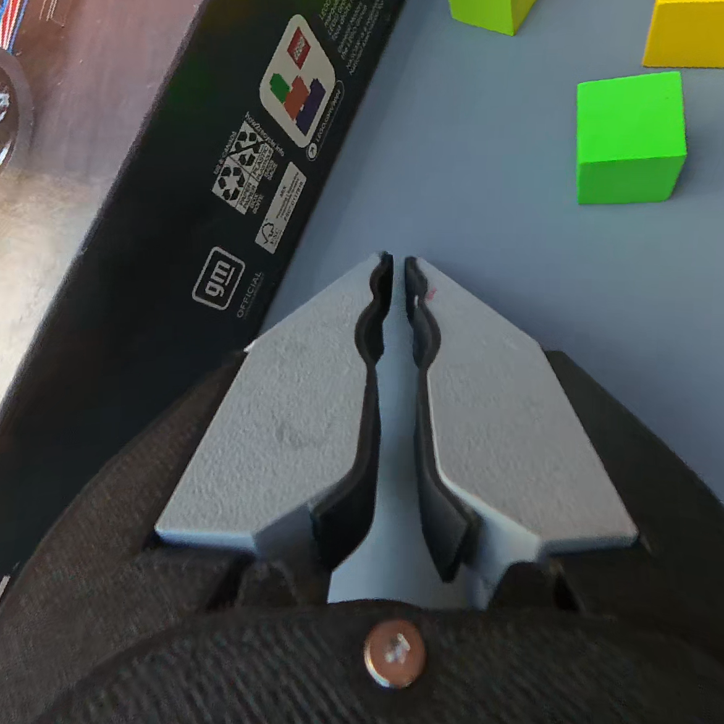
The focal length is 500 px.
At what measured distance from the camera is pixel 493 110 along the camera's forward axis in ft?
0.517

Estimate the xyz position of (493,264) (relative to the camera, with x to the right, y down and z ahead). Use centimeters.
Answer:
(4.1, -3.2, 15.0)

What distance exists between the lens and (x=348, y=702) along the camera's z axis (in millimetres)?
51

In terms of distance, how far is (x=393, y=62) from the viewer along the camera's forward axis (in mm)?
175

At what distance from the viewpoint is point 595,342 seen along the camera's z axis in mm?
136

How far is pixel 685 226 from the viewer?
131 mm

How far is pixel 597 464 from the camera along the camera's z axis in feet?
0.240

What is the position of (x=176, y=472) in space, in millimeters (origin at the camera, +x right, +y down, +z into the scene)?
(-26, 15, 77)

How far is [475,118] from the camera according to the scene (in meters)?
0.159

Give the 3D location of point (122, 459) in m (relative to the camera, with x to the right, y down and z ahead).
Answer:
(-0.035, 0.014, 0.079)

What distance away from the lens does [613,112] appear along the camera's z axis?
11.8 centimetres

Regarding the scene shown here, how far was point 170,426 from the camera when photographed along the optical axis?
0.084 metres
